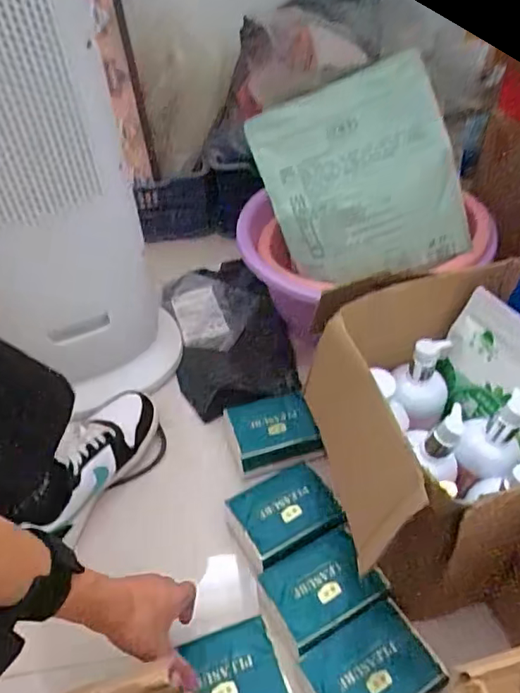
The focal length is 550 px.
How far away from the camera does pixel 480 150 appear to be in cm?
82.7

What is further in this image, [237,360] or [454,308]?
[237,360]

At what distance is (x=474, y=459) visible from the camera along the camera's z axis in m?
0.579

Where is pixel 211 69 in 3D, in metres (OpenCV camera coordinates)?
(-0.100, -0.573, 1.134)

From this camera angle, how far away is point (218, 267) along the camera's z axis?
97.8 cm

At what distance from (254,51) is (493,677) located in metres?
1.017

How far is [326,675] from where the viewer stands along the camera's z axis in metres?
0.506

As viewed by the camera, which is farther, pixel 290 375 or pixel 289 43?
pixel 289 43

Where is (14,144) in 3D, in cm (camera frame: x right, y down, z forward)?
(-25.0, -20.6, 55.9)

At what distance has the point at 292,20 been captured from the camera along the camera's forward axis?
0.831m

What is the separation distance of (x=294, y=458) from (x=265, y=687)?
0.262 metres

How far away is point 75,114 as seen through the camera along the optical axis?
1.795 ft

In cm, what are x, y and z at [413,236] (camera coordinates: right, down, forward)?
(19.5, -14.0, 69.9)

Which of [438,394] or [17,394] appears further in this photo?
[438,394]

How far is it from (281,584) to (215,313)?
46.3 centimetres

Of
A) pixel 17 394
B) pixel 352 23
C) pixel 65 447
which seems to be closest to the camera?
pixel 17 394

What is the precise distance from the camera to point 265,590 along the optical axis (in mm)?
565

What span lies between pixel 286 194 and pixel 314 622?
0.519m

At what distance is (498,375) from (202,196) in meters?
0.622

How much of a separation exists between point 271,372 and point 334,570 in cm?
28.5

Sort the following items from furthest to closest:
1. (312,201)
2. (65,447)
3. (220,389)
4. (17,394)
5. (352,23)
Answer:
(352,23), (220,389), (312,201), (65,447), (17,394)

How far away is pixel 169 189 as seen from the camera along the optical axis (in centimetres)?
100.9

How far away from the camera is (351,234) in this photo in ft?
2.268
